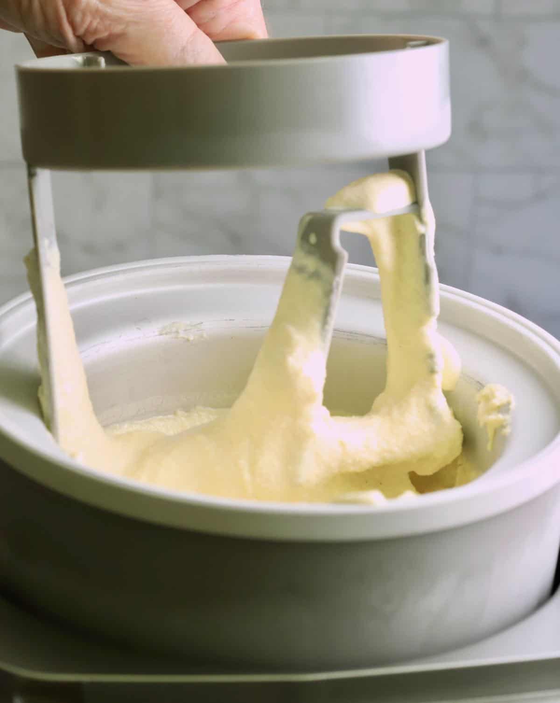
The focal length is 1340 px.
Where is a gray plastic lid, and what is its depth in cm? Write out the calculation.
Location: (241, 105)
Edge pixels: (23, 119), (448, 91)
Size in the image = √((448 − 23)² + (119 − 91)²) = 426 px
Real size ≈ 12.8 cm
Depth = focal length × real size ÷ size in the image = 1340 × 12.8 ÷ 426 = 40.3 cm
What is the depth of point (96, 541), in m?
0.412
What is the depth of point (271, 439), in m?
0.450
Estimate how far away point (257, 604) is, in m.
0.403
